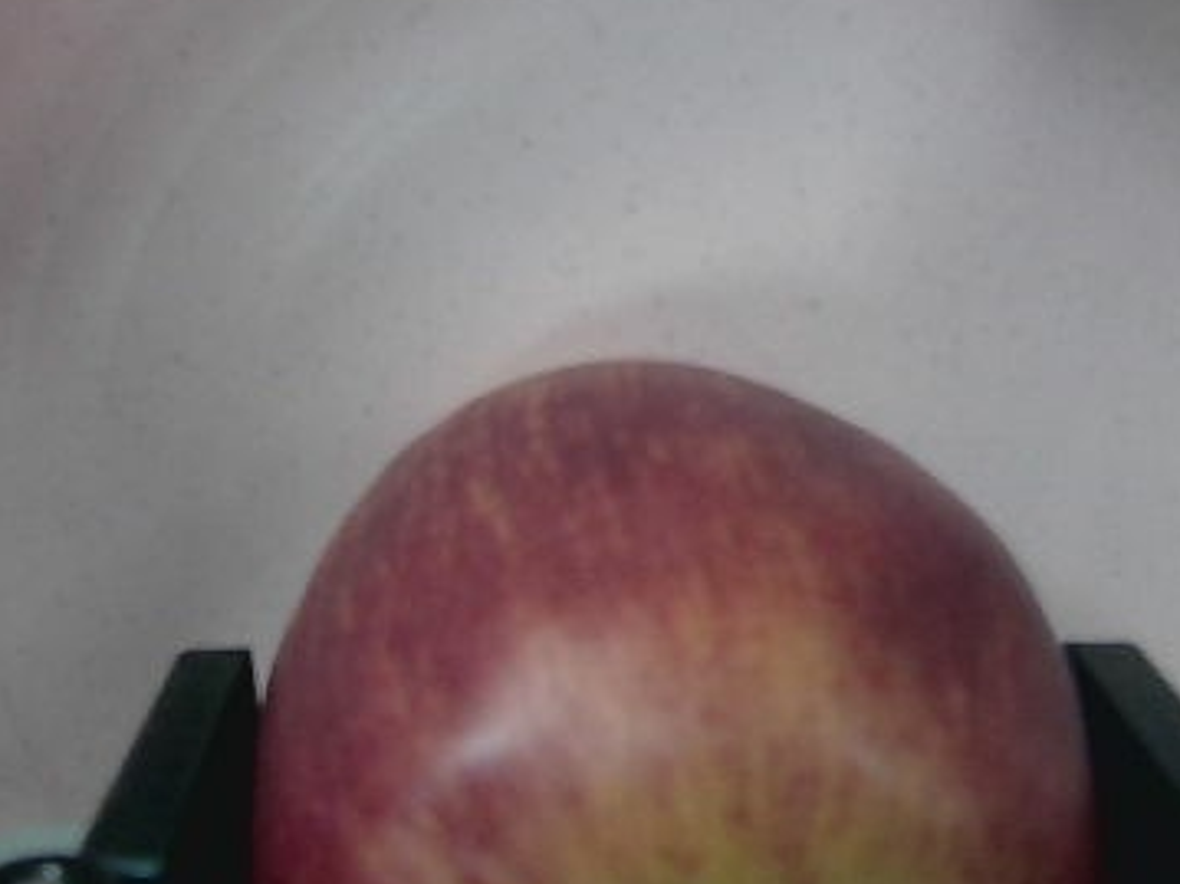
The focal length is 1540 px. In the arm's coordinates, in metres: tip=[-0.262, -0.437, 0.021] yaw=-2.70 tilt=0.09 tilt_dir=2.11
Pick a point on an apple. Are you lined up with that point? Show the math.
Apple: pixel (682, 708)
Where the gripper would land: (653, 713)
Gap right in the picture ≈ -0.001 m
Gap up in the picture ≈ 0.029 m
Picture right, in the arm's axes = (cos(yaw), sin(yaw)) = (cos(-2.70), sin(-2.70)) = (-0.904, -0.427)
Picture up, in the arm's axes = (-sin(yaw), cos(yaw)) = (0.427, -0.904)
Move = gap right × picture right + gap up × picture up = -0.001 × (-0.904, -0.427) + 0.029 × (0.427, -0.904) = (0.013, -0.026) m
Target = tip + move = (-0.262, -0.437) + (0.013, -0.026) = (-0.249, -0.463) m
Distance to move = √(0.013² + (-0.026)²) = 0.029 m
Lined up (within 0.02 m)? 0.029 ≥ 0.02, so no
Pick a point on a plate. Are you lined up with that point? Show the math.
Plate: pixel (455, 50)
Where the gripper would land: (653, 713)
Gap right in the picture ≈ -0.019 m
Gap up in the picture ≈ 0.068 m
Picture right, in the arm's axes = (cos(yaw), sin(yaw)) = (cos(-2.70), sin(-2.70)) = (-0.904, -0.427)
Picture up, in the arm's axes = (-sin(yaw), cos(yaw)) = (0.427, -0.904)
Move = gap right × picture right + gap up × picture up = -0.019 × (-0.904, -0.427) + 0.068 × (0.427, -0.904) = (0.046, -0.053) m
Target = tip + move = (-0.262, -0.437) + (0.046, -0.053) = (-0.216, -0.490) m
Distance to move = √(0.046² + (-0.053)²) = 0.070 m
Lined up (within 0.02 m)? 0.070 ≥ 0.02, so no
